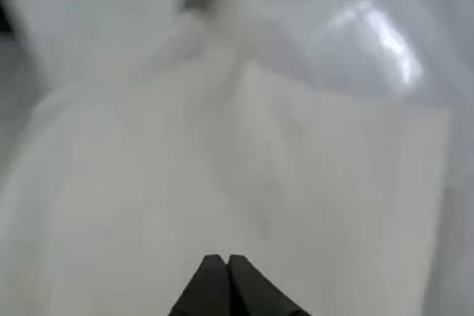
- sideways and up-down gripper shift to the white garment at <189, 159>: Left by 10mm, up by 10mm
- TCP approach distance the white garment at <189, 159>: 88mm
